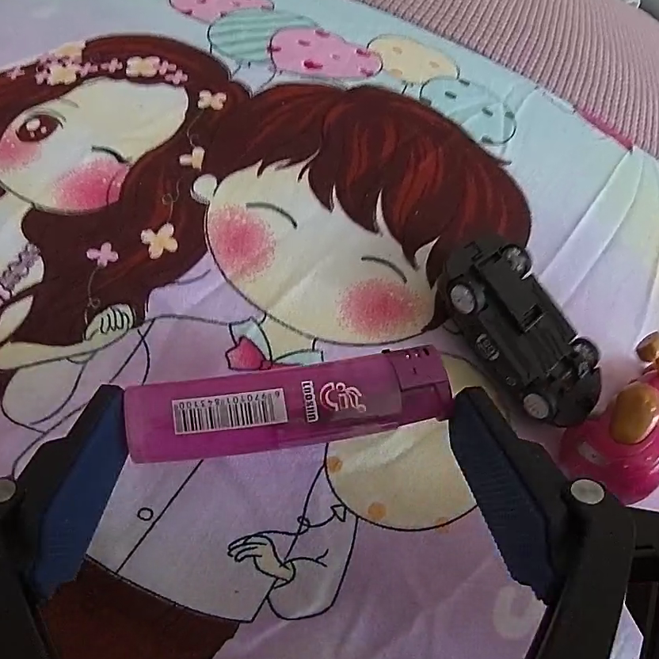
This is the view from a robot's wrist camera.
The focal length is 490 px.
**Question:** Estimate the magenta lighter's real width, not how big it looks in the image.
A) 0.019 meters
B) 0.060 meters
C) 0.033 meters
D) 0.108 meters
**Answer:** A

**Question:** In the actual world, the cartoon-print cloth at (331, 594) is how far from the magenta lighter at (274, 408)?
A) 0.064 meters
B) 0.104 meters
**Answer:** A

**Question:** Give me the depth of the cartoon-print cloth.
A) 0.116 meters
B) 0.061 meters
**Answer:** A

